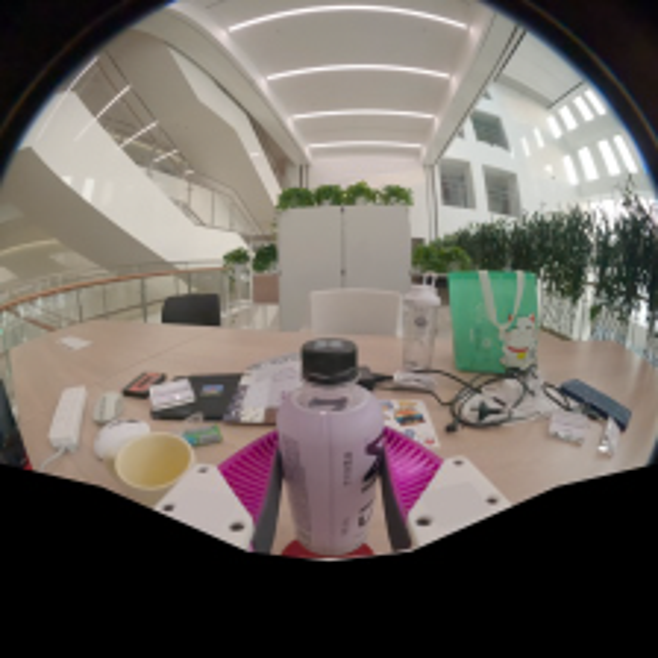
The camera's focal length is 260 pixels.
[request] Which is farther from the spot the photo was taken from, the bottle located at (327, 442) or the point at (480, 165)?
[reply] the point at (480, 165)
[request] please estimate depth for the point at (139, 412)
Round it.
[reply] 0.4 m
[request] what's the gap in depth from the point at (400, 204) to the point at (204, 274)
Round it.
[reply] 1.6 m
[request] Compare the depth of the point at (421, 418) and the point at (377, 177); which is closer to the camera?
[reply] the point at (421, 418)
[request] The point at (450, 224) is how far from the camera? Round it.
[reply] 5.5 m
[request] Could you tell me how far apart the point at (204, 274) and the bottle located at (327, 442) really are? Round it.
[reply] 5.0 m
